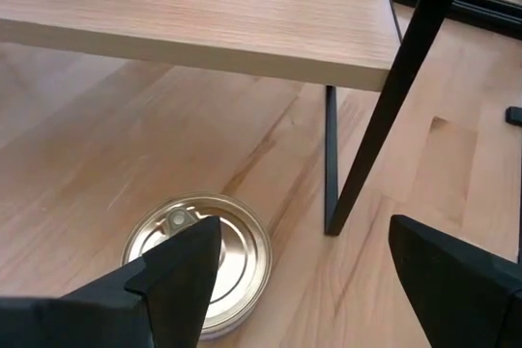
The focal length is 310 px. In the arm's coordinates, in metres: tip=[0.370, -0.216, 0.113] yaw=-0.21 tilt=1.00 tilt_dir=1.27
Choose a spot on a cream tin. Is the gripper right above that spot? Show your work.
Cream tin: pixel (240, 263)
Spot straight below the gripper: (262, 318)
Error right in the image ≈ -0.018 m
Error up in the image ≈ 0.022 m
Image right, in the arm's axes = (cos(yaw), sin(yaw)) = (cos(-0.21), sin(-0.21)) = (0.978, -0.208)
Image up, in the arm's axes = (-sin(yaw), cos(yaw)) = (0.208, 0.978)
Move = error right × image right + error up × image up = -0.018 × (0.978, -0.208) + 0.022 × (0.208, 0.978) = (-0.013, 0.025) m
Target = tip + move = (0.370, -0.216) + (-0.013, 0.025) = (0.357, -0.191) m
Length of the move = √((-0.013)² + 0.025²) = 0.028 m
Lined up (within 0.02 m)? 0.028 ≥ 0.02, so no
